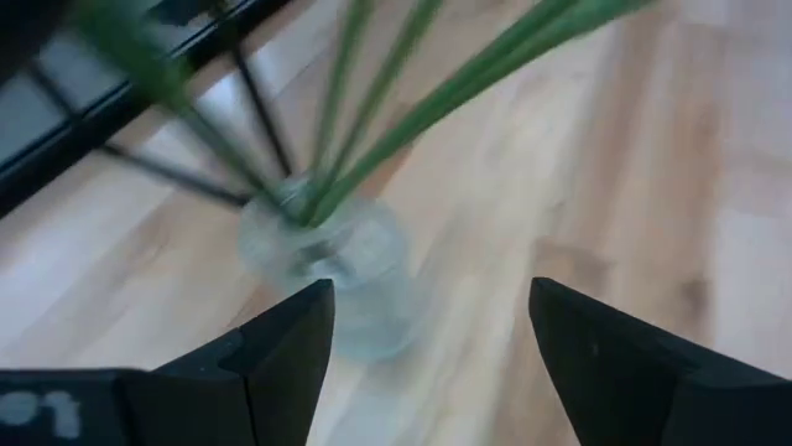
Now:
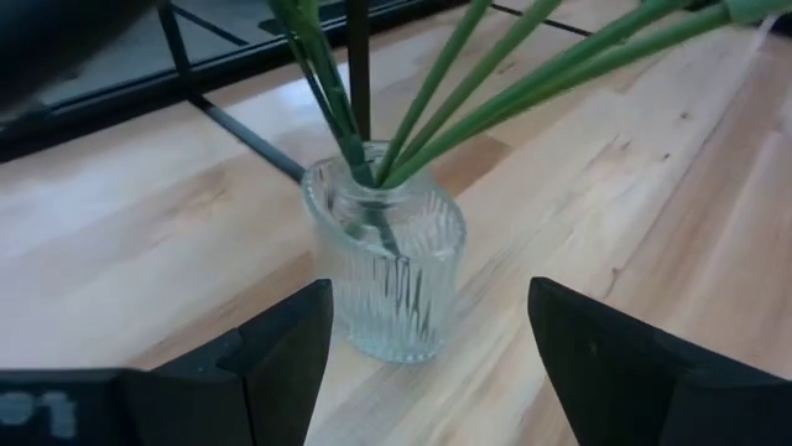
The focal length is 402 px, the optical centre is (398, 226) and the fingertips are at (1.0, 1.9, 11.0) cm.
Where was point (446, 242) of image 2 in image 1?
[392, 255]
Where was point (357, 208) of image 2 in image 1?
[294, 256]
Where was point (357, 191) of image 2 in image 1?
[289, 241]
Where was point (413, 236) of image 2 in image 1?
[361, 254]
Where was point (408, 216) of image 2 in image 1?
[349, 238]
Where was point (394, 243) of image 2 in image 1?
[345, 265]
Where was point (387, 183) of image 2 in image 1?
[314, 220]
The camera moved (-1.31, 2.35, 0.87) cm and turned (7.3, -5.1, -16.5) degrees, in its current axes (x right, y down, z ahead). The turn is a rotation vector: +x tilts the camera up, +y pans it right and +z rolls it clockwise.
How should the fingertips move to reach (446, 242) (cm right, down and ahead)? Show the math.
In image 1: (392, 255)
Lens distortion: small
Corrected for the turn = (392, 255) rotated by (-7.3, 5.1, 16.5) degrees = (412, 309)
Parallax in y = 309 - 242 = 67 px
Pixels from centre = 309 - 226 = 83 px
Depth = (focal length * move down - pixels from centre * move ahead) / parallax = (402 * 2.35 - 83 * 0.87) / 67 = (944.7 - 72.21) / 67 = 872.49 / 67 = 13.0 cm
Right of the camera = (x - centre x) * depth / focal length = (446 - 398) * 13.0 / 402 = 1.6 cm
Down from the camera = (y - centre y) * depth / focal length = (242 - 226) * 13.0 / 402 = 0.5 cm
Offset = (right, down, depth) - fingertips = (1.6, 0.5, 13.0) - (1.0, 1.9, 11.0) = (0.6, -1.4, 2.0) cm
Between the fingers? no
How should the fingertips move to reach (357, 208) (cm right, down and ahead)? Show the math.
In image 1: (294, 256)
Lens distortion: small
Corrected for the turn = (294, 256) rotated by (-7.3, 5.1, 16.5) degrees = (318, 281)
Parallax in y = 281 - 208 = 73 px
Pixels from centre = 281 - 226 = 55 px
Depth = (focal length * move down - pixels from centre * move ahead) / parallax = (402 * 2.35 - 55 * 0.87) / 73 = (944.7 - 47.85) / 73 = 896.85 / 73 = 12.3 cm
Right of the camera = (x - centre x) * depth / focal length = (357 - 398) * 12.3 / 402 = -1.3 cm
Down from the camera = (y - centre y) * depth / focal length = (208 - 226) * 12.3 / 402 = -0.6 cm
Offset = (right, down, depth) - fingertips = (-1.3, -0.6, 12.3) - (1.0, 1.9, 11.0) = (-2.3, -2.5, 1.3) cm
Between the fingers? no
